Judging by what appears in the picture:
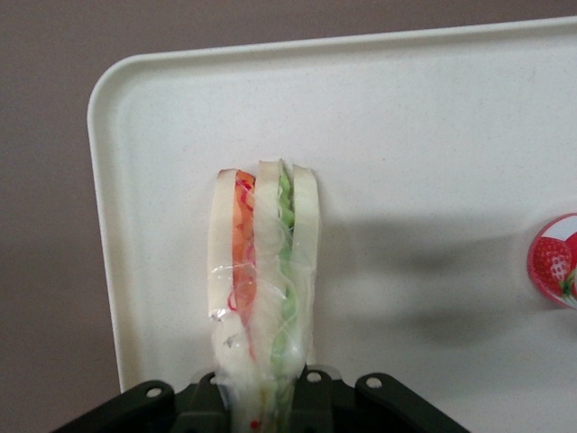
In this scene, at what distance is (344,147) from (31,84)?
0.591 ft

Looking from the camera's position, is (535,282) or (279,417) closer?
(279,417)

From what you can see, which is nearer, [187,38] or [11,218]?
[187,38]

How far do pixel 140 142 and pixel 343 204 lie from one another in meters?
0.115

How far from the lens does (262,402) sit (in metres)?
0.108

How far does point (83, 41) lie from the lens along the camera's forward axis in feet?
0.626

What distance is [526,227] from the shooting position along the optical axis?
0.178 metres

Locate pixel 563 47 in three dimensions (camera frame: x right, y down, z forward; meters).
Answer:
(0.129, -0.083, 0.166)

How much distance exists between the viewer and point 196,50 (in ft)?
0.607

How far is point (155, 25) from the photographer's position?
18.6cm

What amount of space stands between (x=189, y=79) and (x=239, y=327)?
13.2 centimetres

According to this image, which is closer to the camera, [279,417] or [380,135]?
[279,417]

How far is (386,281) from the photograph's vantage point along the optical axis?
0.189 metres

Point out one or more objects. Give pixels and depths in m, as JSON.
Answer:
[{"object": "sandwich", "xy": [265, 271], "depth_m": 0.135}, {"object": "cream tray", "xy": [406, 126], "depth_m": 0.177}]

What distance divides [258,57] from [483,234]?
14.7 cm

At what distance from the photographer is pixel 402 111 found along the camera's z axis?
17.6 centimetres

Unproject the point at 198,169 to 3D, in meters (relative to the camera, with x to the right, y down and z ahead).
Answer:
(-0.050, -0.029, 0.190)

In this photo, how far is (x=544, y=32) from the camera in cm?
16.4
